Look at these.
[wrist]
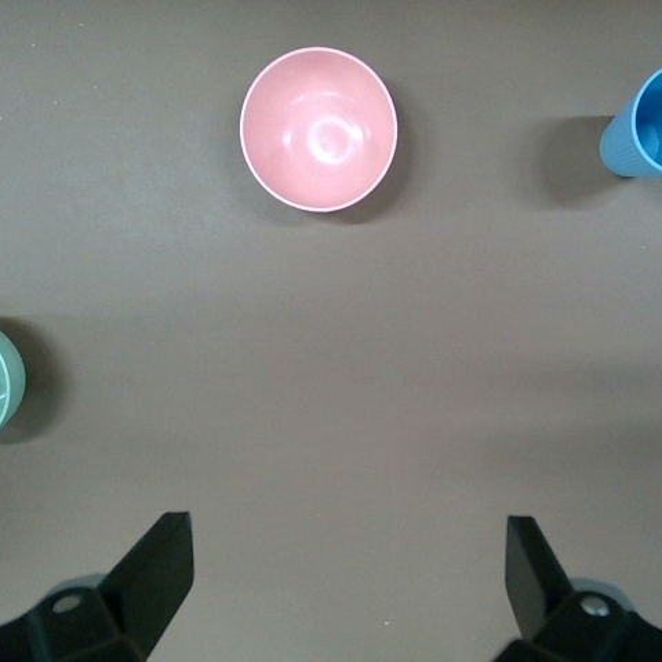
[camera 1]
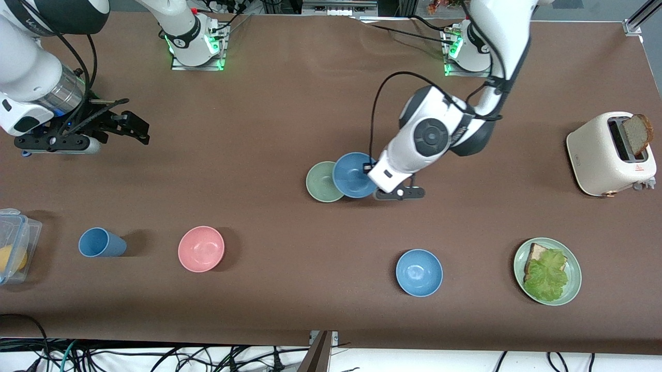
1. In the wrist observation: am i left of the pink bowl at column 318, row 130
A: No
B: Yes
A: No
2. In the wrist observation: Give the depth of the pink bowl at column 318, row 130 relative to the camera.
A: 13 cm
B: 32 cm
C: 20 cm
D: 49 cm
D: 49 cm
